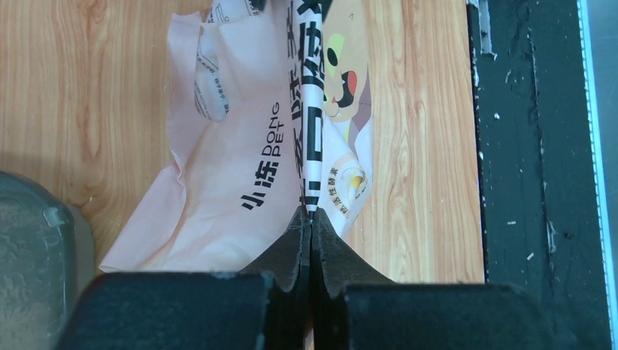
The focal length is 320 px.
which is nearer, the bag near 240,168 or the black rail near 532,146
Use a full sentence.

Between the black rail near 532,146 and the bag near 240,168, the nearer to the camera turns out to be the bag.

How far away does the spot at pixel 269,265 sit from the point where this was shot (millimeters)? No need to be exact. Use a full sentence.

In camera coordinates, the spot at pixel 269,265 has a depth of 85 millimeters.

What distance separates the black rail near 532,146 from the bag near 240,168 (millimeters)? No need to be exact. Use a full sentence.

As the crow flies, the black rail near 532,146 to the bag near 240,168 is 293 millimeters.

Range to the spot at pixel 73,127 (millimeters)? No need to be exact. Use a full sentence.

The spot at pixel 73,127 sits 278 millimeters from the camera.

The spot at pixel 251,145 vs the spot at pixel 260,330: how much deeper into the scene is the first (millimeters)? No need to be exact. Use a full sentence.

The range offset of the spot at pixel 251,145 beyond the spot at pixel 260,330 is 143 millimeters.

Can you estimate how far the spot at pixel 251,145 is from the spot at pixel 51,118 (millimeters)? No need to be exact. Use a full sentence.

The distance separating the spot at pixel 51,118 and the spot at pixel 251,145 is roughly 226 millimeters.

